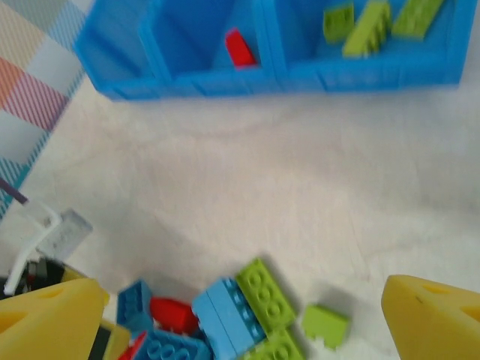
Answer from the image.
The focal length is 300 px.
### Pretend the robot grabs the small green brick @ <324, 322> and brings it to the red lego @ <238, 50>. Does the gripper carry it left or right in the frame?
Left

### Measured from the camera, is the small green brick @ <324, 322> farther or closer than the red lego @ <238, 50>?
Closer

### In the wrist camera image, which vertical direction is the red lego @ <238, 50> from the small green brick @ <324, 322>? Reply with down or up.
Up

### Which way does the red lego @ <238, 50> have to go in the picture to reach the lime green lego @ <274, 311>? Up or down?
Down

### Would the gripper's fingertips pass the lime green lego @ <274, 311> on a forward move of 2 inches? Yes or no?
No

